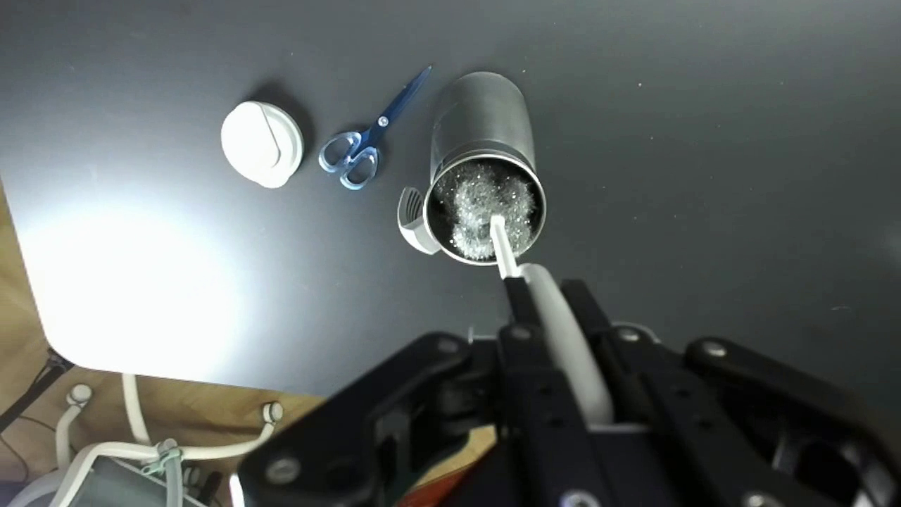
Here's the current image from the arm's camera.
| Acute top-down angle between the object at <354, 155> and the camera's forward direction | 43 deg |
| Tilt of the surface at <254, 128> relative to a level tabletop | 2 deg |
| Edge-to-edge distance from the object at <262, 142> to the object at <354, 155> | 1.7 cm |
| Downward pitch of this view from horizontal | 62 deg |
